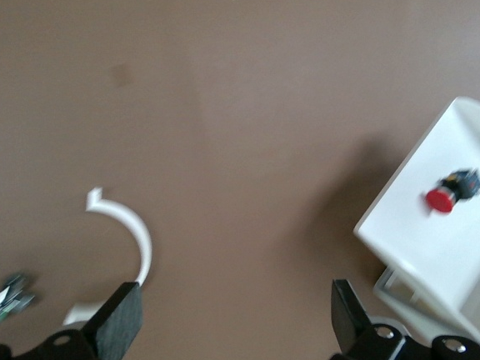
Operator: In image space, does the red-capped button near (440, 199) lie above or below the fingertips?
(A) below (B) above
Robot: B
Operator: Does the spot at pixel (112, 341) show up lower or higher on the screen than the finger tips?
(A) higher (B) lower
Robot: B
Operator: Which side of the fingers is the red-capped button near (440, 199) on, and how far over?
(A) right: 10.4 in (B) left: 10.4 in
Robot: A
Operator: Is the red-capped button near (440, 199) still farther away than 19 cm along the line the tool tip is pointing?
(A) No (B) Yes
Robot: B
